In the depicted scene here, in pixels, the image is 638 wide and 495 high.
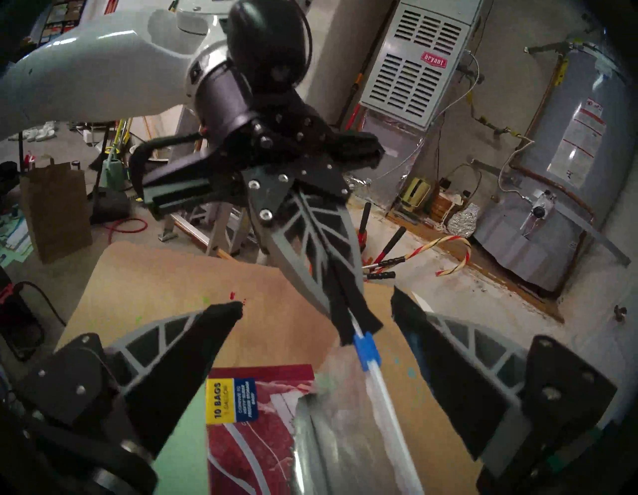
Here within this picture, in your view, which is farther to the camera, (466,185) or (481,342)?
(466,185)

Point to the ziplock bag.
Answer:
(344, 432)

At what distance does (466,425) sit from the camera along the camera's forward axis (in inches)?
2.52

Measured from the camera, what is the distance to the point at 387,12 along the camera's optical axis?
49.76 inches

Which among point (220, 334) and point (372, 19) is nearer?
point (220, 334)

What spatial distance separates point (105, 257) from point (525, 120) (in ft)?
6.83

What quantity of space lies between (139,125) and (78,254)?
4.479ft

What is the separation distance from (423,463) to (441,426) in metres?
0.05

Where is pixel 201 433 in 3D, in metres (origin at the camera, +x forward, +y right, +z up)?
(0.164, -0.090, -0.150)

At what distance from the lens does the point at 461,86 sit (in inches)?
41.39

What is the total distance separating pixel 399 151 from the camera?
1263mm

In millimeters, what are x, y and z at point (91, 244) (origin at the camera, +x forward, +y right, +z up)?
(1145, -1225, -9)

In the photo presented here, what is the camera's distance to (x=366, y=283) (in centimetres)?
40.1

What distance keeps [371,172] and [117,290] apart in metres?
1.34

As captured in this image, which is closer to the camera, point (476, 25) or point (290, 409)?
point (290, 409)

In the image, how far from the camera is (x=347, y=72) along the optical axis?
52.74 inches

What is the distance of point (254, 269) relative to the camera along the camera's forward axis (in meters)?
0.33

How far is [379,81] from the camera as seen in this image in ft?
3.47
